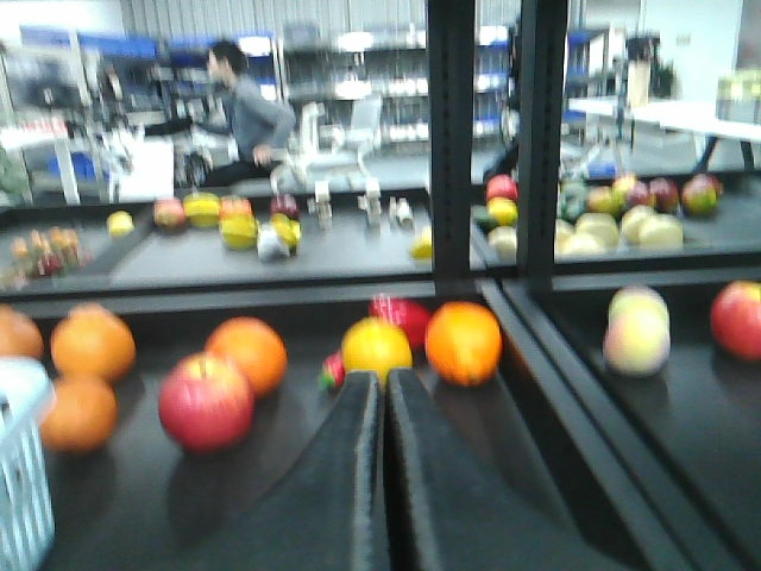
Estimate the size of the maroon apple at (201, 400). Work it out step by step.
Actual size ≈ 10.1 cm
Opposite edges: (172, 371), (240, 439)
Apparent size = √((240 - 172)² + (439 - 371)²) = 96 px
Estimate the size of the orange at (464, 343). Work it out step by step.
Actual size ≈ 9.2 cm
Opposite edges: (426, 343), (501, 343)
Apparent size = 501 - 426 = 75 px
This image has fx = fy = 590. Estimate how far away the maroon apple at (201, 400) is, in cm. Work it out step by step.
Depth = focal length · actual size / apparent size = 590 · 10.1 / 96 = 62.1 cm
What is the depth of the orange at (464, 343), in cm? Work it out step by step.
Depth = focal length · actual size / apparent size = 590 · 9.2 / 75 = 72.4 cm
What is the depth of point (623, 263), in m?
0.938
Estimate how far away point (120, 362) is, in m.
0.780
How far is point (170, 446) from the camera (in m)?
0.642
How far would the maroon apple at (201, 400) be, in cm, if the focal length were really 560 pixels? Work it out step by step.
Depth = focal length · actual size / apparent size = 560 · 10.1 / 96 = 58.9 cm
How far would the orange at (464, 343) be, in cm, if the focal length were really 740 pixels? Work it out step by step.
Depth = focal length · actual size / apparent size = 740 · 9.2 / 75 = 90.8 cm
